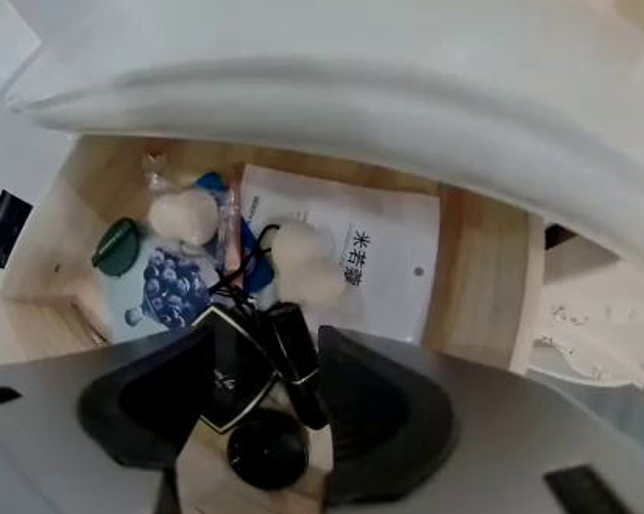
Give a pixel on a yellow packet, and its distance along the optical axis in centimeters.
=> There isn't a yellow packet in this view.
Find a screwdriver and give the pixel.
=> No screwdriver in view, so I can't say.
Work out how far the blueberry-print packet at 166,290 is from point 265,193. A rough figure will do.
=> The direct distance between the blueberry-print packet at 166,290 and point 265,193 works out to 10 cm.
In the actual world, point 328,232 is how far from point 420,198? A rough figure will do.
=> Between point 328,232 and point 420,198, the distance is 7 cm.
